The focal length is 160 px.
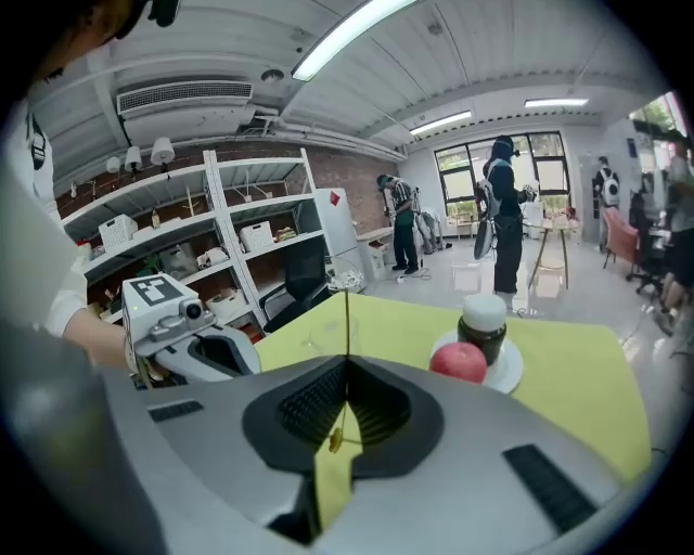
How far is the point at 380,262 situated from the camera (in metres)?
2.655

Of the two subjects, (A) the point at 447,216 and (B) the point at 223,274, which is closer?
(B) the point at 223,274

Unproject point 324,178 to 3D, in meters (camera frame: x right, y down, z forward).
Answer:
(-0.368, -1.552, 2.402)

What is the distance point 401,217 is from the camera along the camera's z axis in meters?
2.232

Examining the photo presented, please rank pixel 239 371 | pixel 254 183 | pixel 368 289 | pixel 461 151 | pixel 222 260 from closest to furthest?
pixel 239 371 → pixel 222 260 → pixel 254 183 → pixel 368 289 → pixel 461 151

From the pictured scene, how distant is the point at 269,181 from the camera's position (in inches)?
68.04

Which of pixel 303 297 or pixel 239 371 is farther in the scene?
pixel 303 297

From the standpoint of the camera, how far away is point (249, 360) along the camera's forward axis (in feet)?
0.412

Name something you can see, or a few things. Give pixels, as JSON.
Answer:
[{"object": "spoon", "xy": [348, 324]}]

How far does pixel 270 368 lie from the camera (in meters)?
0.314

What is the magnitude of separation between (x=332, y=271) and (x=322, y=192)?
89.6cm

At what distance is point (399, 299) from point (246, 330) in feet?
5.733

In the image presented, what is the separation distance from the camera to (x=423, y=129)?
2135 mm

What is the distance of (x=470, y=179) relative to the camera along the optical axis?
3.126m

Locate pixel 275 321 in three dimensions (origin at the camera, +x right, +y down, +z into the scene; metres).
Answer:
(-0.569, 0.370, 1.216)

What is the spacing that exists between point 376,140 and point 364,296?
13.143ft

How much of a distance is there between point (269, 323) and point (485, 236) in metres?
2.084

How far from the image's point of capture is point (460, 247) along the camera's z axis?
2961 millimetres
